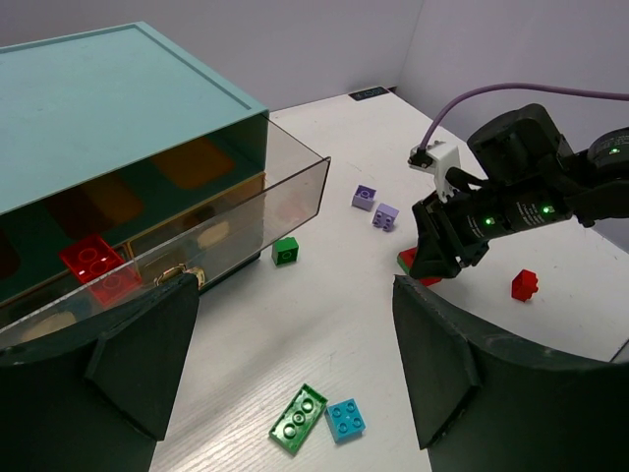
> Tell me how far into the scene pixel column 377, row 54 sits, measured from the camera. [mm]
Roughly 874 millimeters.
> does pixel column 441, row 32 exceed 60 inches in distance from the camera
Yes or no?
no
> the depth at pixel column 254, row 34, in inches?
26.0 inches from the camera.
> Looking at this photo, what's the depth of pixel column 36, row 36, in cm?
Pixel column 36, row 36 sits about 48.4 centimeters away.
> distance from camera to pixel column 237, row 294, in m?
0.501 meters, roughly.
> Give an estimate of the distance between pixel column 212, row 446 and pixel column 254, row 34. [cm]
Just about 62.5 centimeters.
